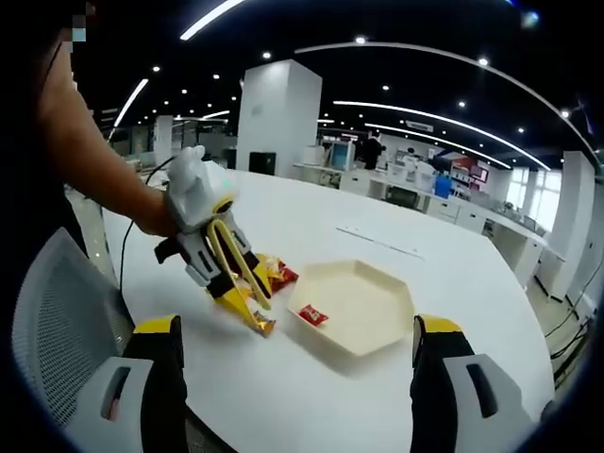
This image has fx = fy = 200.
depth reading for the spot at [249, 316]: 22.2 cm
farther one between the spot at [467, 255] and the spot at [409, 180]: the spot at [409, 180]
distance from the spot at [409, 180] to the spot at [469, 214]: 90.3 cm
